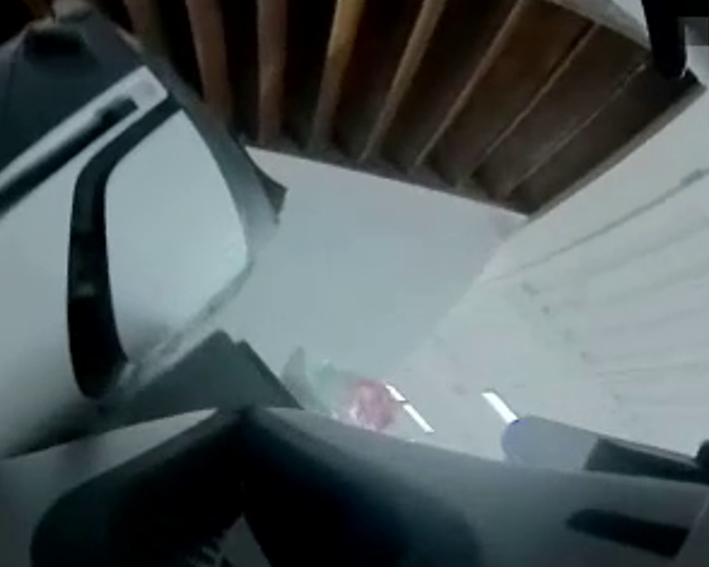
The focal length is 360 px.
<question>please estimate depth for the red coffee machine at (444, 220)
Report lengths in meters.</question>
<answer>can't see any red coffee machine</answer>
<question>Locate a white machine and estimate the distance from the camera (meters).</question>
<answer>(25, 271), 0.42 m</answer>
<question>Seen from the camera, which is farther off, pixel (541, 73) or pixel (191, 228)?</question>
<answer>pixel (541, 73)</answer>
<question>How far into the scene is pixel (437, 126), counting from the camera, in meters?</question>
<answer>1.72</answer>
